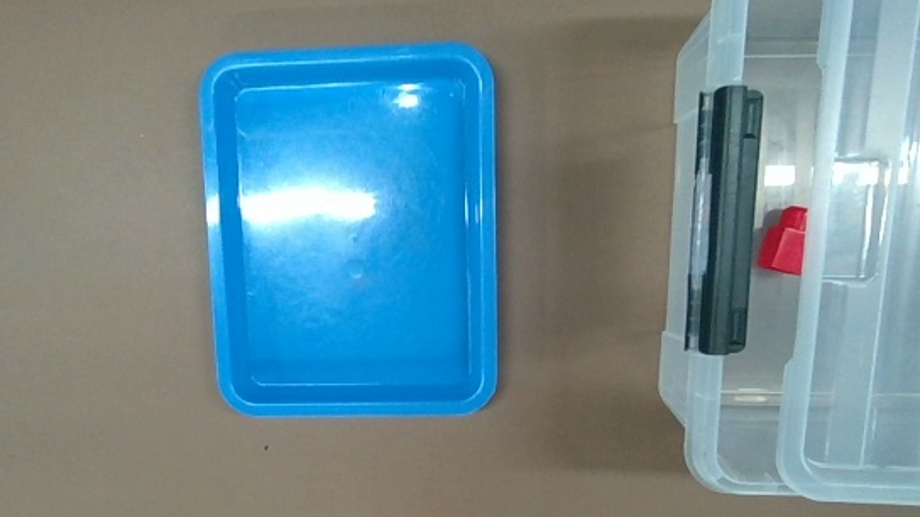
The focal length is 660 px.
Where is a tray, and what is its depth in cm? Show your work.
Position in the image: (352, 232)
Endpoints: (345, 49), (363, 416)
Size in pixels = sqrt((363 - 345)^2 + (416 - 49)^2) = 367 px
Real size: about 33.0 cm
Distance = focal length * real size / size in pixels = 660 * 33.0 / 367 = 59.3 cm
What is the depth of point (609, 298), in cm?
61.9
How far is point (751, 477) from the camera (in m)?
0.47
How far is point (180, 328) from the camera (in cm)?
64.6
